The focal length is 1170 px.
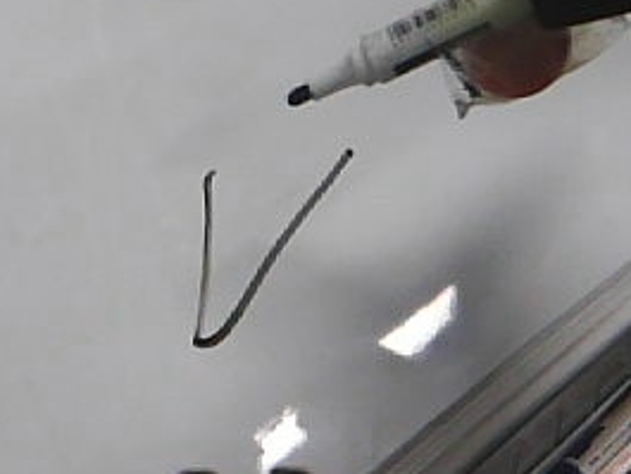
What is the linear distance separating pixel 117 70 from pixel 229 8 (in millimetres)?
55

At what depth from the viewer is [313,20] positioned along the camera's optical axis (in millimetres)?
414

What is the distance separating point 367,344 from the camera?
375 mm

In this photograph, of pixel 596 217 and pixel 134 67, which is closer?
pixel 134 67

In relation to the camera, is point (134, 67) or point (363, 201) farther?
point (363, 201)

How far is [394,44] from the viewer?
12.33 inches

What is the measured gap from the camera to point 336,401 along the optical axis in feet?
1.181

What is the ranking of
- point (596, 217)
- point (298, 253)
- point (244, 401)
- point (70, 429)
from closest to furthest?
point (70, 429) < point (244, 401) < point (298, 253) < point (596, 217)

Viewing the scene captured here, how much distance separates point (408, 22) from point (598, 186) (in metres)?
0.190

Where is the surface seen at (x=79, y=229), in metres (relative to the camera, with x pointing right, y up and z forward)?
(-0.067, 0.002, 0.329)

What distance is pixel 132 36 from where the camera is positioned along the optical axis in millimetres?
364

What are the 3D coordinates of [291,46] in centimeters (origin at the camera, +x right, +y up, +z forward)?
(-0.8, 6.6, 40.3)

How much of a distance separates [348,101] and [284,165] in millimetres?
43

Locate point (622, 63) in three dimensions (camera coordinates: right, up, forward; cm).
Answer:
(13.3, 7.6, 52.3)

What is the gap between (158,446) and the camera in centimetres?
31.8

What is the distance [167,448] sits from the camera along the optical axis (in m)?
0.320

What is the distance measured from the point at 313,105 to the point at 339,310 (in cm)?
7.3

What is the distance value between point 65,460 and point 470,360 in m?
0.154

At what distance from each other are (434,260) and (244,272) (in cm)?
8.0

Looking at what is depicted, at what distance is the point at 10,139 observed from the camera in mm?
327

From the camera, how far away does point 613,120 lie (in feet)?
1.648

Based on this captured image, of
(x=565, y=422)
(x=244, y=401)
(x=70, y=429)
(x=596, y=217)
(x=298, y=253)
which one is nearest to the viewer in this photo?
(x=70, y=429)

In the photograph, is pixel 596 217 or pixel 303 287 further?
pixel 596 217
